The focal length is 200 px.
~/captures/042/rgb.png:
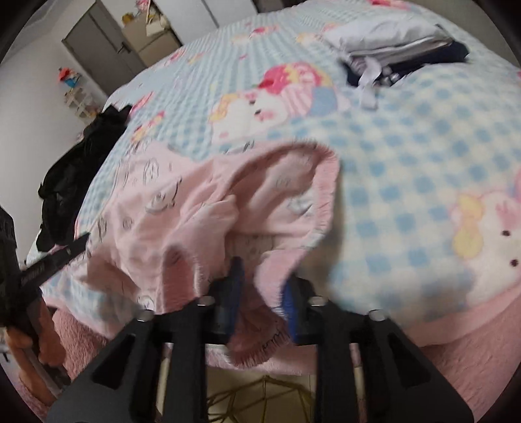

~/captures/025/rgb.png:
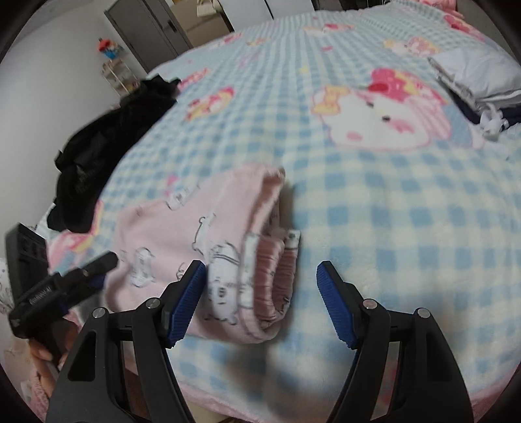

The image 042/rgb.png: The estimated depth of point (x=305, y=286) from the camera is 9 centimetres.
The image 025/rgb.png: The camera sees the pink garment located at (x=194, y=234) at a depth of 13 centimetres.
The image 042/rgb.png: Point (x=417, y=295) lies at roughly 10 centimetres from the camera.
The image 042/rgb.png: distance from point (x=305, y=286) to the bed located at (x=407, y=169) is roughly 14 centimetres
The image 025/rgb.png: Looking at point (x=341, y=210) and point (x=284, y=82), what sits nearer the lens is point (x=341, y=210).
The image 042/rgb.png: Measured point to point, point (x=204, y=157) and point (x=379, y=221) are 21 centimetres apart.
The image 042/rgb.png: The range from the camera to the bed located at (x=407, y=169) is 14 centimetres.
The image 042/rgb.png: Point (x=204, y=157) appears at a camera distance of 24 centimetres.
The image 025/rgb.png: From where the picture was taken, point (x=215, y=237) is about 11 centimetres away.
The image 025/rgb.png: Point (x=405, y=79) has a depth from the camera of 18 centimetres.
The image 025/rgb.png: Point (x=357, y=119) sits 18 centimetres from the camera.
